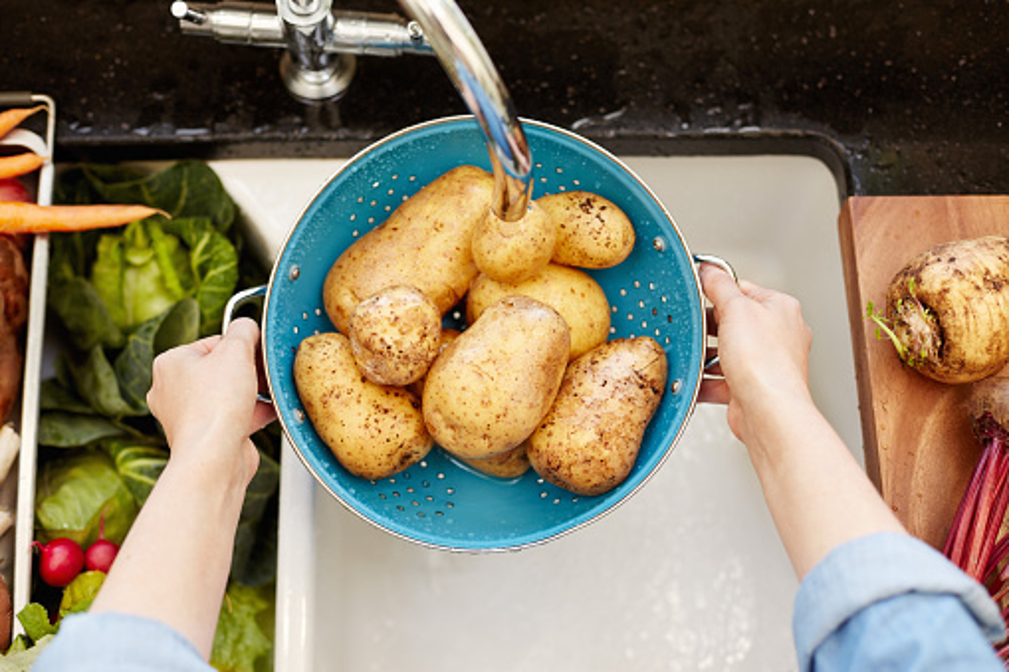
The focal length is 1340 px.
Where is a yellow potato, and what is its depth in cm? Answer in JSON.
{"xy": [415, 246], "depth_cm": 82.6}
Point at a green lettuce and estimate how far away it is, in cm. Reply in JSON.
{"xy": [82, 498], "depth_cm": 89.3}
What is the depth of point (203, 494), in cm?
71.2
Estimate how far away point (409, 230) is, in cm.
82.8
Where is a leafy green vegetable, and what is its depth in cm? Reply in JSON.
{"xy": [143, 252], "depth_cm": 93.4}
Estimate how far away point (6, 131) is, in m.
0.893
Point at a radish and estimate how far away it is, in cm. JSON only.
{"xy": [100, 550], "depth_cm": 88.1}
